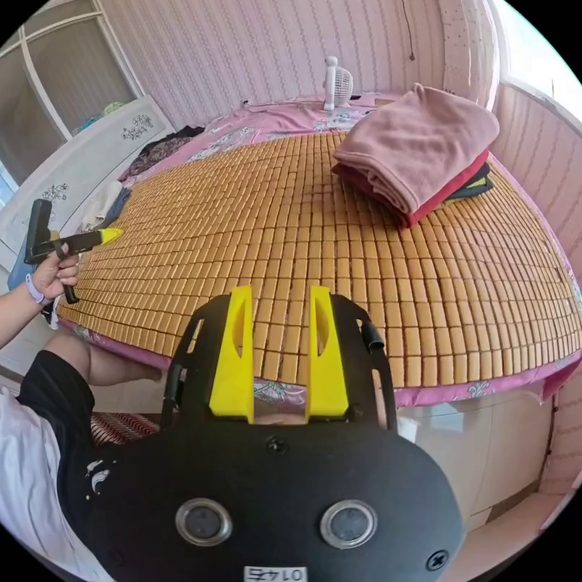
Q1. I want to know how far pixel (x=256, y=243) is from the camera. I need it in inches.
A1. 15.0 inches

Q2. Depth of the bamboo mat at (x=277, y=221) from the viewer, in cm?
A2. 40.6 centimetres

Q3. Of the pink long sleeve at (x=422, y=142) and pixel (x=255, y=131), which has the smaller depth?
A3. The pink long sleeve at (x=422, y=142)

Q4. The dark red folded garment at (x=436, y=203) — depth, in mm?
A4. 292 millimetres

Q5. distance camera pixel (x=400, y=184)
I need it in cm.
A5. 26.9 centimetres

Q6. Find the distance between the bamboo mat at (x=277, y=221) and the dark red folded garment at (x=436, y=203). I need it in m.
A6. 0.312 metres

